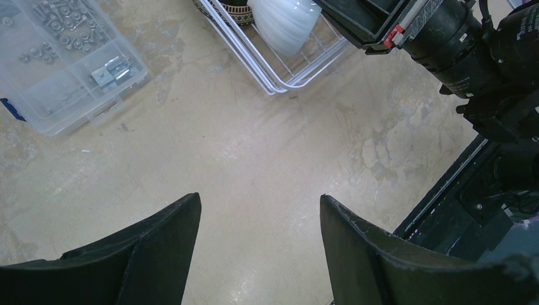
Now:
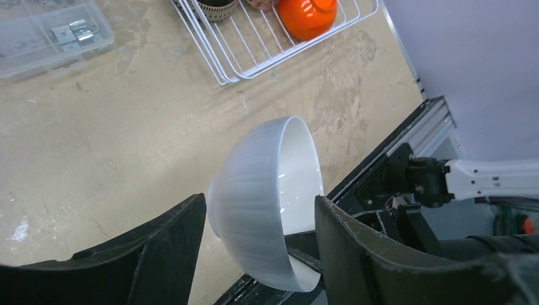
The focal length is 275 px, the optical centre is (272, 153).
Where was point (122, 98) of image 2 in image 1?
[168, 131]
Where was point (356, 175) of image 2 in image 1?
[455, 173]
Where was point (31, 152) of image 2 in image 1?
[92, 202]
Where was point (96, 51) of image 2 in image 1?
[135, 86]
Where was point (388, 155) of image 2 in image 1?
[497, 141]
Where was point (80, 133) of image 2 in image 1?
[133, 176]
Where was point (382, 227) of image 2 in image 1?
moved
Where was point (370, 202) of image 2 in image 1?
[479, 207]
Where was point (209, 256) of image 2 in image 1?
[283, 291]
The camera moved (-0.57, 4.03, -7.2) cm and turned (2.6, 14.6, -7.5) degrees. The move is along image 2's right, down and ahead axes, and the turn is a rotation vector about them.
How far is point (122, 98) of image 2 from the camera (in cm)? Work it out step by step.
Same point in image 1: (168, 131)
Lens distortion: small
Corrected for the turn = (168, 131) rotated by (-2.6, -14.6, 7.5) degrees = (82, 121)
Shift in x = 82 - 122 = -40 px
Pixels from centre = 82 - 272 = -190 px
Depth = (focal length * move right - pixels from centre * move ahead) / shift = (275 * (-0.57) - (-190) * (-7.2)) / (-40) = (-156.75 - 1368) / (-40) = -1524.75 / (-40) = 38.1 cm
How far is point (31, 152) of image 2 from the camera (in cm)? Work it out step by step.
Same point in image 1: (92, 202)
Lens distortion: small
Corrected for the turn = (92, 202) rotated by (-2.6, -14.6, 7.5) degrees = (-41, 193)
Shift in x = -41 - 31 = -72 px
Pixels from centre = -41 - 272 = -313 px
Depth = (focal length * move right - pixels from centre * move ahead) / shift = (275 * (-0.57) - (-313) * (-7.2)) / (-72) = (-156.75 - 2253.6) / (-72) = -2410.35 / (-72) = 33.5 cm
